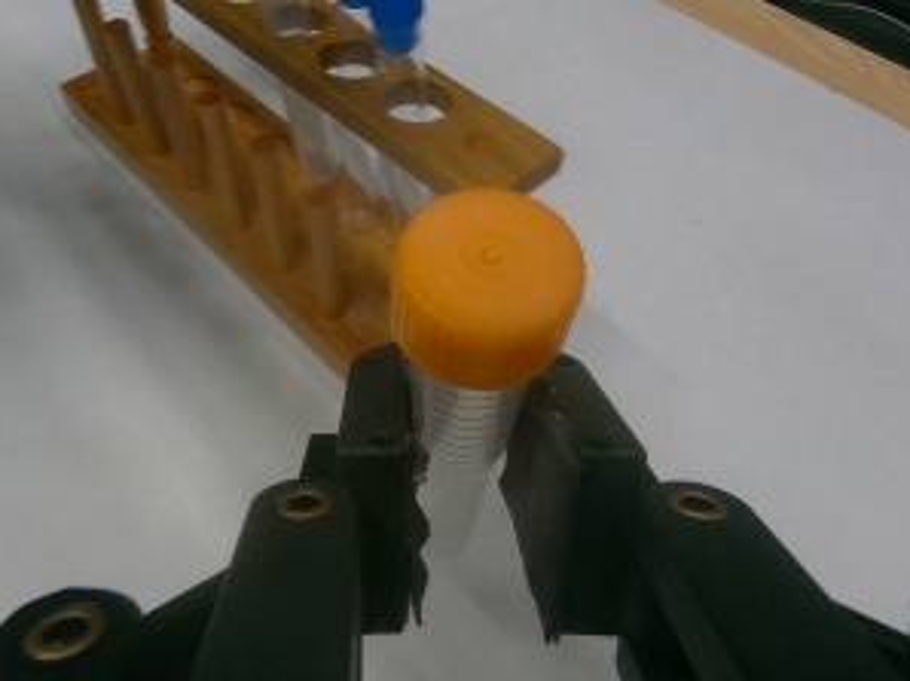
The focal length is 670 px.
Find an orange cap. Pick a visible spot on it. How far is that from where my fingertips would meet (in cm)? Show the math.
Where the fingertips would meet: pixel (448, 404), depth: about 11.2 cm
Orange cap: pixel (490, 264), depth: about 5.7 cm
Ahead = object depth - fingertip depth = 5.7 - 11.2 = -5.5 cm
Right of the fingertips: about -0.1 cm
Down from the fingertips: about -1.5 cm
Total distance = sqrt(ahead^2 + right^2 + down^2) = sqrt((-5.5)^2 + (-0.1)^2 + (-1.5)^2) = 5.7 cm
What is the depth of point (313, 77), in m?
0.209
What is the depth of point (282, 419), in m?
0.237
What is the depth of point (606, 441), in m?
0.076
